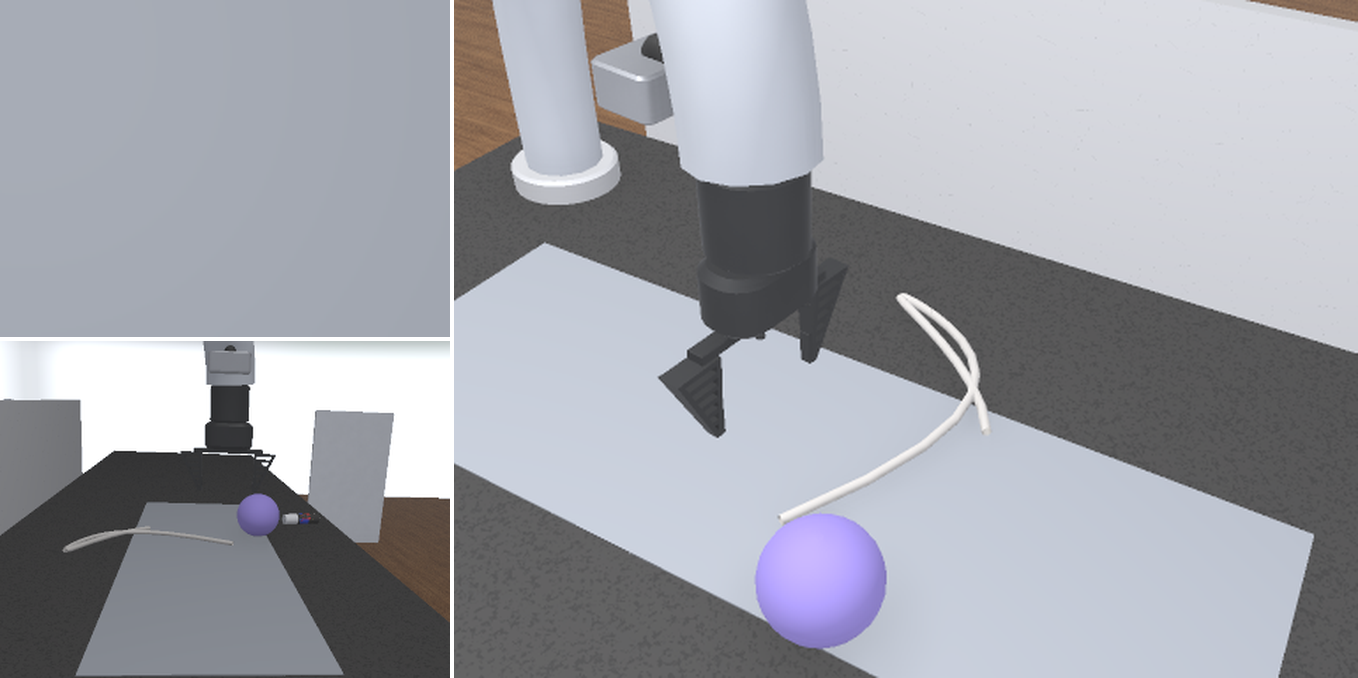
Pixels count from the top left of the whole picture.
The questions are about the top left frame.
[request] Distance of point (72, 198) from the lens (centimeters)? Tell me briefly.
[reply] The camera sees point (72, 198) at a depth of 23.5 cm.
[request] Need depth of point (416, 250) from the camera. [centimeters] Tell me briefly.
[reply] In this image, the depth of point (416, 250) is roughly 23.8 cm.
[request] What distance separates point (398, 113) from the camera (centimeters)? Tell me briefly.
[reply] The distance between the lens and point (398, 113) is 24.1 cm.
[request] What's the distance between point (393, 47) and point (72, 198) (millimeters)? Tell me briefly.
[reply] The direct distance between point (393, 47) and point (72, 198) works out to 81 mm.
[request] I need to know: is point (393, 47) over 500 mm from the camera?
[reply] No
